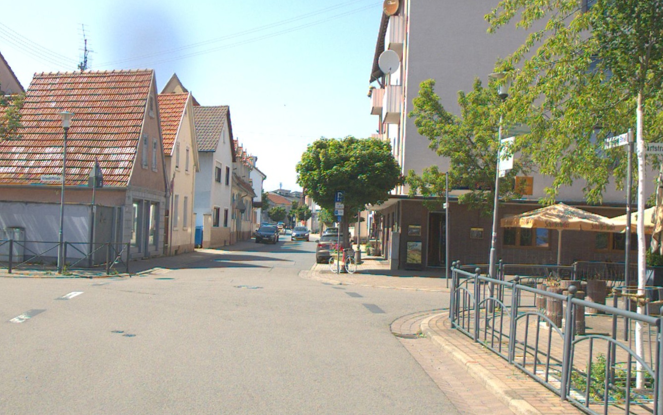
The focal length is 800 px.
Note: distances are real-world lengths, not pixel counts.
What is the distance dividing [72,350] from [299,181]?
22.3 m

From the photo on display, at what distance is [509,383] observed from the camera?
8130 mm

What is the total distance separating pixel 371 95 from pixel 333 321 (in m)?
39.3

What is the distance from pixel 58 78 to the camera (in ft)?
114

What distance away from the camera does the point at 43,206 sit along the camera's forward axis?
26455 mm

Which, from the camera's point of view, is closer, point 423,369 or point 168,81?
point 423,369

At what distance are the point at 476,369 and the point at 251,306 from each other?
7.30 metres

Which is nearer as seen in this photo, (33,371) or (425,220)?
(33,371)

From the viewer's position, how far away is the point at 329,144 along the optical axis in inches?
1237

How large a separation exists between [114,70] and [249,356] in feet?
86.7

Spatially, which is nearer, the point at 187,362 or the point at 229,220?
the point at 187,362

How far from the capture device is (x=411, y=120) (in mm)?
33216

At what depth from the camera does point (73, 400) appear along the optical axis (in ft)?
24.2

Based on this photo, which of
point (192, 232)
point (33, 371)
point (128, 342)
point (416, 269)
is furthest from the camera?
point (192, 232)

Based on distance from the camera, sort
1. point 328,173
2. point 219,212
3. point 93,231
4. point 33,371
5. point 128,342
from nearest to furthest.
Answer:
point 33,371 → point 128,342 → point 93,231 → point 328,173 → point 219,212

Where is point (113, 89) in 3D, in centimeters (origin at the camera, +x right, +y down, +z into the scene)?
(-920, -476, 3354)

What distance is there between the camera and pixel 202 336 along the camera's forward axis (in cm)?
1164

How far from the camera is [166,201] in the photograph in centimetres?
3733

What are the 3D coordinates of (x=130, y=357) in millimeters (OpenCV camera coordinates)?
(-2489, 1772, 9843)

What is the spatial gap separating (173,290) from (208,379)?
10197mm

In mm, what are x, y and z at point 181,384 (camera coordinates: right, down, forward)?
(-1541, 1723, 8130)

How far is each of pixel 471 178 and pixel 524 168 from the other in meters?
6.95

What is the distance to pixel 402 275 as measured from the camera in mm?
28988
